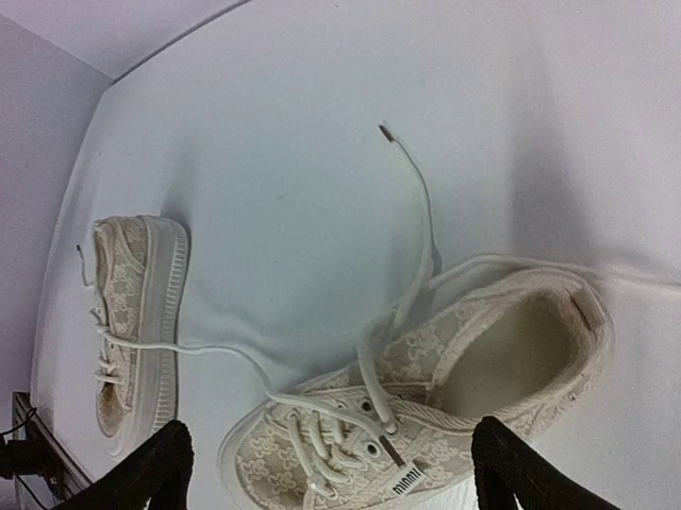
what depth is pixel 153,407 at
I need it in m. Its depth is about 0.278 m.
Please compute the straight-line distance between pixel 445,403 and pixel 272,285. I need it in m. It's about 0.171 m.
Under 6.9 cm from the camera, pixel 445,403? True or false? false
